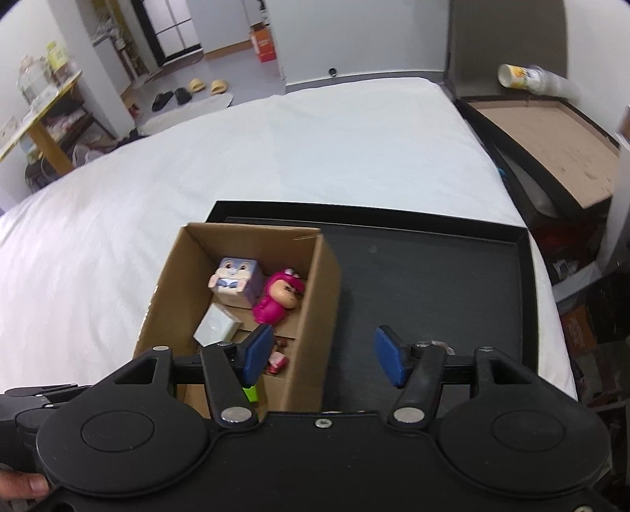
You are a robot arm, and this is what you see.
camera depth of the spot at pixel x=127, y=78 (centimetres)	211.8
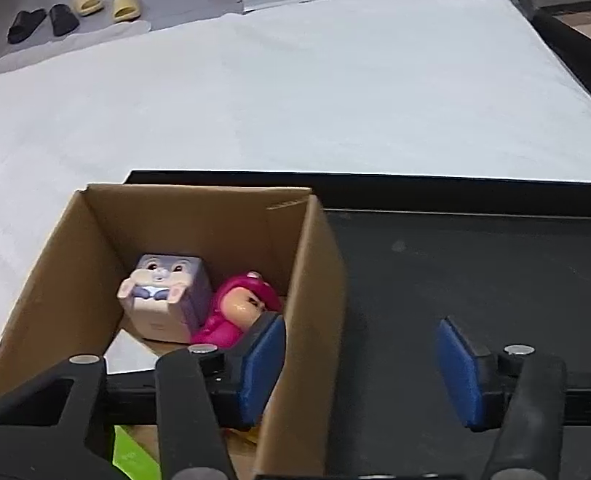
camera depth of the spot at pixel x=273, y=244 (centimetres)	31.0
